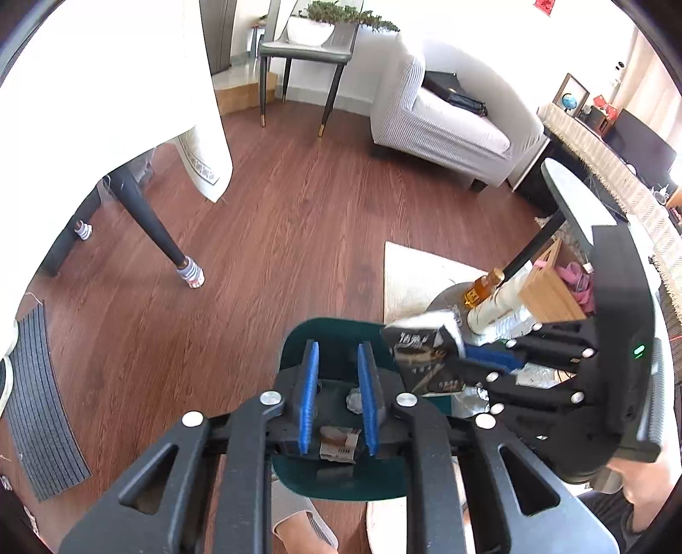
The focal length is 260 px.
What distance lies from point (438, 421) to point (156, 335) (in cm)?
65.3

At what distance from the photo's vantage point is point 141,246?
62.3 cm

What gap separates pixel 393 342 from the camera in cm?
19.6

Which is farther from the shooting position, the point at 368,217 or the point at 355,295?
the point at 368,217

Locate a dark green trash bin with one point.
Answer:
(341, 482)

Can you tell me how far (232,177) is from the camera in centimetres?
85.2

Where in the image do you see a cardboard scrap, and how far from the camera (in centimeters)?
(339, 443), 45.6 centimeters

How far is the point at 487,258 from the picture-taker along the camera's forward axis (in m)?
0.918

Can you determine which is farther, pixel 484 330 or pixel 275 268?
pixel 275 268

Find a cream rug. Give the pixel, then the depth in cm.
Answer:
[418, 273], 78.6 cm

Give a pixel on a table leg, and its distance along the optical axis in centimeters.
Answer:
[149, 226], 38.1 centimeters

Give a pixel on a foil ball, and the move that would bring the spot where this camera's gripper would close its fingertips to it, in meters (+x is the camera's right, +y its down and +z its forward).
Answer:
[353, 399], offset (0.031, 0.213, 0.387)

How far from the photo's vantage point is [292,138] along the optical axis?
3.521 feet

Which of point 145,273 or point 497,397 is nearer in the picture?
point 497,397

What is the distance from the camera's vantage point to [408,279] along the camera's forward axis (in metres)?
0.763

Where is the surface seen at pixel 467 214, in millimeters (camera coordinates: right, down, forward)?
(577, -306, 1047)

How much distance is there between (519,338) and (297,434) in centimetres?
17.2

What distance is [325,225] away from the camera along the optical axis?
810mm

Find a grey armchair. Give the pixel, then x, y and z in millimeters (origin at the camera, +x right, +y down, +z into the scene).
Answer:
(448,132), at (443, -605, 868)

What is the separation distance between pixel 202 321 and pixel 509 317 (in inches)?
27.45

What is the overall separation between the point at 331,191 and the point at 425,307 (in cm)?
51.6

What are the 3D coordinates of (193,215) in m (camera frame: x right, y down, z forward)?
(-0.460, -0.211, 0.721)

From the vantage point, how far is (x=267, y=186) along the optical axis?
2.818ft
